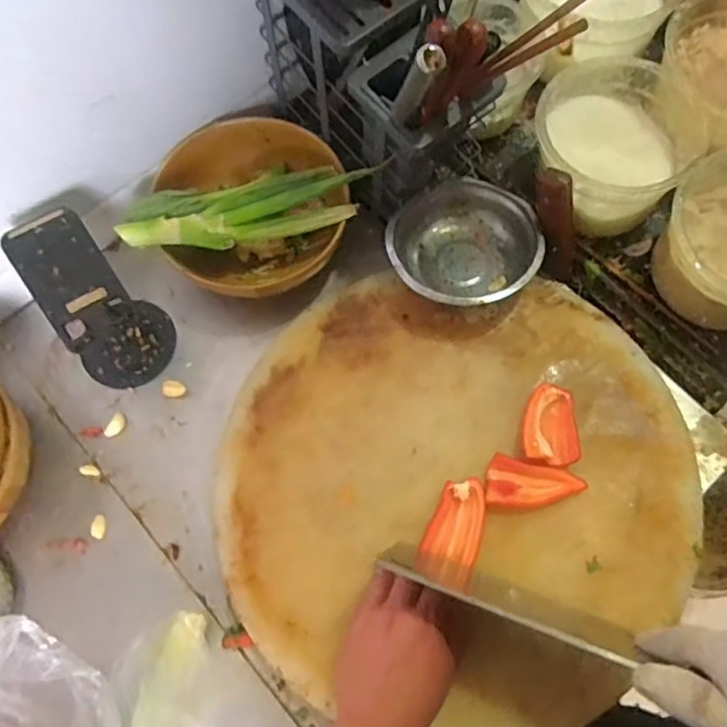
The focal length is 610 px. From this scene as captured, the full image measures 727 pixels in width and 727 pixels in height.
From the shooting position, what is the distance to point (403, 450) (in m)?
0.555

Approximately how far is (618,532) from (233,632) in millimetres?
339

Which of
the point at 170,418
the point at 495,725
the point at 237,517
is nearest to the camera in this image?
the point at 495,725

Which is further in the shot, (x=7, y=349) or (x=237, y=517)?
(x=7, y=349)

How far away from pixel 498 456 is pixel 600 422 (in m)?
0.100

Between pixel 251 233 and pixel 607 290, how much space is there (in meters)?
0.353

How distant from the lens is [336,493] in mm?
546

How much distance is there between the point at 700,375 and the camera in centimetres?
56.8

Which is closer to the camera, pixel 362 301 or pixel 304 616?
pixel 304 616

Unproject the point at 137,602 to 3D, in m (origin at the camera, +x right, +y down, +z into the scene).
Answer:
(-0.195, 0.208, 0.547)

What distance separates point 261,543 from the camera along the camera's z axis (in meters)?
0.536

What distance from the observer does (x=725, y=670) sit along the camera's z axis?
13.10 inches

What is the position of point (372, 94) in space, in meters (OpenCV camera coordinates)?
(0.008, -0.216, 0.496)

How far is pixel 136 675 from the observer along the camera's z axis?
0.476m

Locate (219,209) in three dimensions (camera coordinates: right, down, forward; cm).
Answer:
(-13.3, -14.3, 58.6)

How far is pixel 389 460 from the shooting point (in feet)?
1.813

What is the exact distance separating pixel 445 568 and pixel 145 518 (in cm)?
27.7

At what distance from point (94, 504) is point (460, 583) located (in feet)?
1.112

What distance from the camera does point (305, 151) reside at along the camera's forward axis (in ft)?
2.127

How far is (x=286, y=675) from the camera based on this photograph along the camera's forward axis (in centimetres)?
50.4

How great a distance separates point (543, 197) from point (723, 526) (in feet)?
2.934

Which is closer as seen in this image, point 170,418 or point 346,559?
point 346,559

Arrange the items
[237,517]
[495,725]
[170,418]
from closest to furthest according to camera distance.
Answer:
1. [495,725]
2. [237,517]
3. [170,418]
